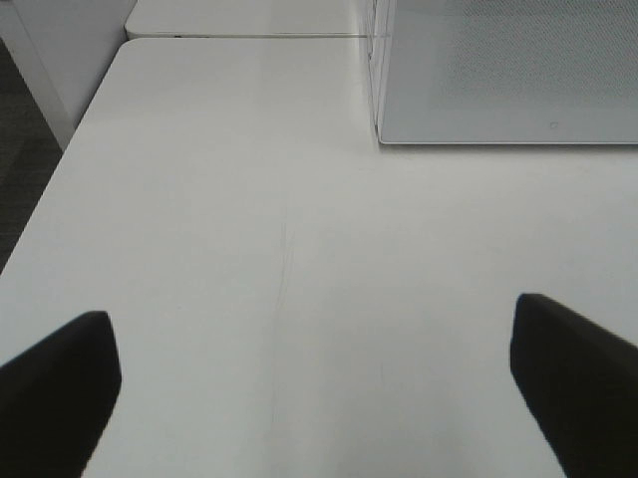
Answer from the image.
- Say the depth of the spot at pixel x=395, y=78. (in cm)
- Its depth is about 47.3 cm.
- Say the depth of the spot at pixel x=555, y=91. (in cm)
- Its depth is about 48.0 cm.
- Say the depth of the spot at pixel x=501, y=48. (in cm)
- Its depth is about 44.7 cm.
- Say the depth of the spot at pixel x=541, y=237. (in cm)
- Its depth is about 46.0 cm.
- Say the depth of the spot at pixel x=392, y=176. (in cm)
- Its depth is about 51.8 cm.
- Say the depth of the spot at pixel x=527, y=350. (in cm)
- Its depth is about 11.4 cm.
